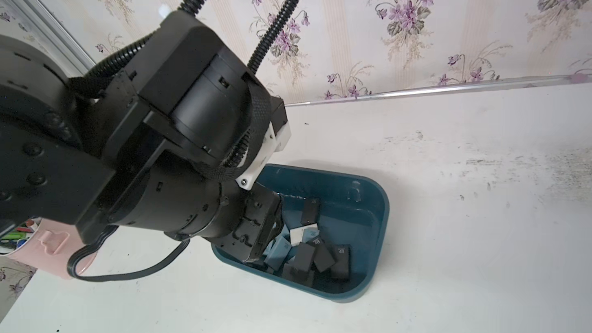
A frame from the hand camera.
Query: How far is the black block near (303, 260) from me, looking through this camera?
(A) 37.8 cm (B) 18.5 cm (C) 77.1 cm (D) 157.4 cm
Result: (A)
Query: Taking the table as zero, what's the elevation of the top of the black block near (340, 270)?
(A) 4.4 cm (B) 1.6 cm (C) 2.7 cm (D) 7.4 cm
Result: (B)
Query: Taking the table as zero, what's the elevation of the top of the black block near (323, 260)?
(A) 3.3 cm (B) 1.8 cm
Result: (A)
